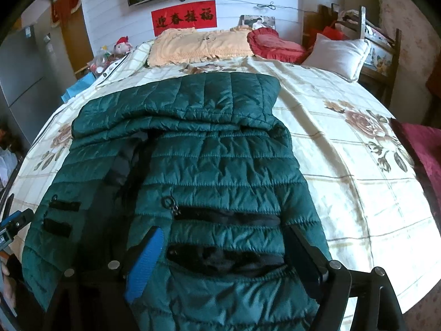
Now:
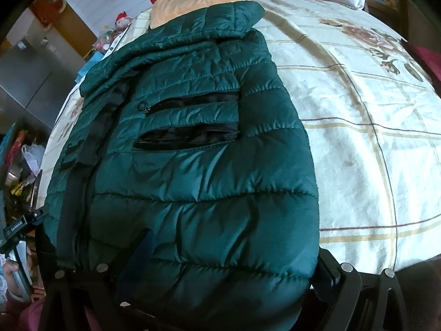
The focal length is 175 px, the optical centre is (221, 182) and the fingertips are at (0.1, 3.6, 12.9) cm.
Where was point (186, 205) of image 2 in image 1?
[249, 328]
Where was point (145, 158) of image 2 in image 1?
[191, 279]
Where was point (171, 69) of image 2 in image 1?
[195, 153]
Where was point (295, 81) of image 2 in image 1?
[317, 198]
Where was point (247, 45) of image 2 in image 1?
[278, 147]
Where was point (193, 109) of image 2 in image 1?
[240, 231]
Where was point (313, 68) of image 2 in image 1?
[329, 179]
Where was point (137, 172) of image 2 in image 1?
[184, 293]
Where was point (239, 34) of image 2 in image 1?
[267, 126]
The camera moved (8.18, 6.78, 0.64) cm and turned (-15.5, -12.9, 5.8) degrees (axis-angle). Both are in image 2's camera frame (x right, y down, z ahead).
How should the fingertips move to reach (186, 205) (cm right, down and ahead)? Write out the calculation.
Match in image 1: (249, 328)
Lens distortion: too large to triangulate
Depth ≈ 11.2 cm
Right of the camera = (x - centre x) × depth / focal length = (186 - 221) × 11.2 / 175 = -2.2 cm
Down from the camera = (y - centre y) × depth / focal length = (205 - 182) × 11.2 / 175 = 1.5 cm
Offset = (right, down, depth) - fingertips = (-2.2, 1.5, 11.2) - (0.1, 3.6, 12.9) = (-2.3, -2.1, -1.7) cm
Between the fingers? no
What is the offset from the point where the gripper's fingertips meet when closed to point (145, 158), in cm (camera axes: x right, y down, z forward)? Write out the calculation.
Match in image 1: (191, 279)
Lens distortion: significant, but it mostly cancels in the depth
With the camera's turn undone = (191, 279) rotated by (15.5, 12.9, -5.8) degrees = (238, 224)
Shift in x = 238 - 145 = 93 px
Pixels from centre = 238 - 221 = 17 px
Depth = (focal length × move right - pixels from centre × move ahead) / shift = (175 × 8.18 - 17 × 0.64) / 93 = (1431.5 - 10.88) / 93 = 1420.62 / 93 = 15.3 cm
Right of the camera ≈ -7.2 cm
Down from the camera ≈ -2.3 cm
Offset = (right, down, depth) - fingertips = (-7.2, -2.3, 15.3) - (0.1, 3.6, 12.9) = (-7.3, -5.9, 2.4) cm
Between the fingers? no
